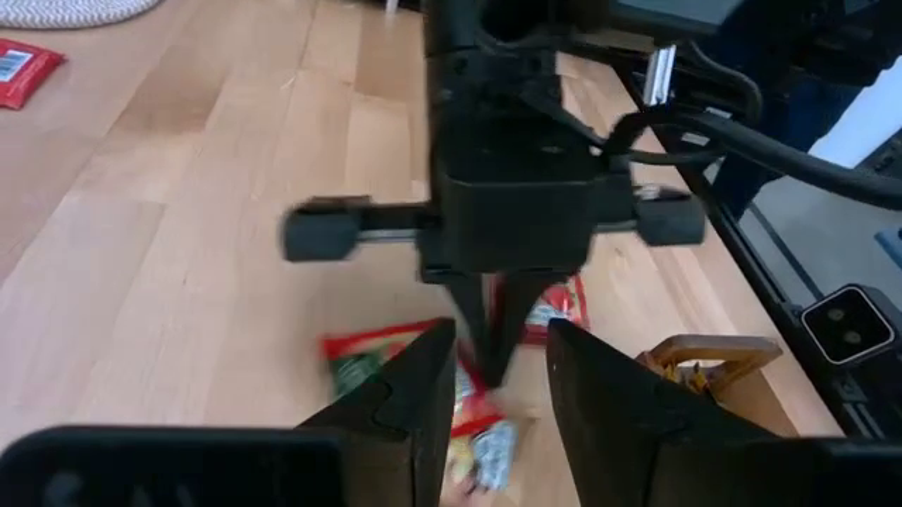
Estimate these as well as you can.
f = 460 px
Question: Estimate the sideways and vertical offset of the red sachet near [30, 62] from the gripper's line of sight. Answer in cm. Roughly is fine. Answer in a sentence.
Answer: The offset is 28 cm to the left and 7 cm up.

Question: What forward advance puts the fingertips level with the red sachet near [30, 62] (cm)? Roughly is fine. Tell me briefly.
Answer: Roughly 21 cm ahead of the tips.

